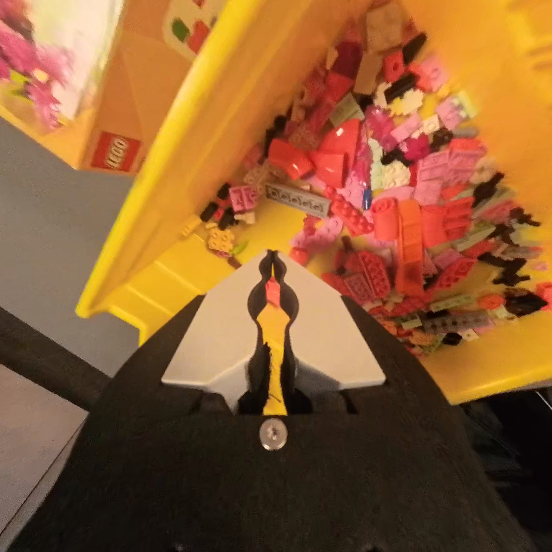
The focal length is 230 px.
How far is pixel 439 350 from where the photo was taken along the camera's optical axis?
0.24 metres

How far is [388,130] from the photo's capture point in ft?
0.45

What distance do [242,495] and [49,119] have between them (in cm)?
15.5

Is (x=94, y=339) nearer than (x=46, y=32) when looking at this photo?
No

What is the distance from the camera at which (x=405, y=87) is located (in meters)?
0.12

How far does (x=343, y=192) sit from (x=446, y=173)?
61 millimetres

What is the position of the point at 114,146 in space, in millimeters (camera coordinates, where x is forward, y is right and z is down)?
(116, -81, -65)

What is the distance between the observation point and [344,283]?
0.20 m

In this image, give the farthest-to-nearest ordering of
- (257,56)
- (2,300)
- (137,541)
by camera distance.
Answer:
1. (2,300)
2. (257,56)
3. (137,541)

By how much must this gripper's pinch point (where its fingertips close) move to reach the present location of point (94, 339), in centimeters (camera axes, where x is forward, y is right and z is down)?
(15.4, -24.0, 9.9)

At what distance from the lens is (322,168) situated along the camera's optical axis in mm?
146

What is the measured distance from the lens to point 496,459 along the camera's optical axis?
1.25m

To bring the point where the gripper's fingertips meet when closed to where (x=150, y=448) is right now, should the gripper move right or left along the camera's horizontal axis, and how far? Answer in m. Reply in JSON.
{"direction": "left", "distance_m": 0.026}

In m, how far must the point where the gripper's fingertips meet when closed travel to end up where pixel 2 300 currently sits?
0.36

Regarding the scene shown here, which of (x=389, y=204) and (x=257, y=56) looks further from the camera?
(x=389, y=204)

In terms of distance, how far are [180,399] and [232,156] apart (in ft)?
0.40

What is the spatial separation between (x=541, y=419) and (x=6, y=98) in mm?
719

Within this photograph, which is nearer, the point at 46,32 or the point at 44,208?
the point at 46,32

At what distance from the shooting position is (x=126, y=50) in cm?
8.9

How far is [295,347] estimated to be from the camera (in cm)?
7.4

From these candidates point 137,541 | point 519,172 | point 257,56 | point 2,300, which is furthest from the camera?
point 2,300

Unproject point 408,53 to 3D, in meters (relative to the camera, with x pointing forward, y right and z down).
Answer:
(0.118, 0.067, -0.113)

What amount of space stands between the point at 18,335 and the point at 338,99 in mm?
2360

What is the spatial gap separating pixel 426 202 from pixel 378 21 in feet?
0.33

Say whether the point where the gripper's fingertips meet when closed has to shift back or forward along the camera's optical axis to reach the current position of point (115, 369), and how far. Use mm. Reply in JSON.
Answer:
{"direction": "forward", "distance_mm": 192}

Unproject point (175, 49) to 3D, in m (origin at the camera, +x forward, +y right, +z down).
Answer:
(0.100, -0.043, -0.098)

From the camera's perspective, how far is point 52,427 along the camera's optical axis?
180.7cm
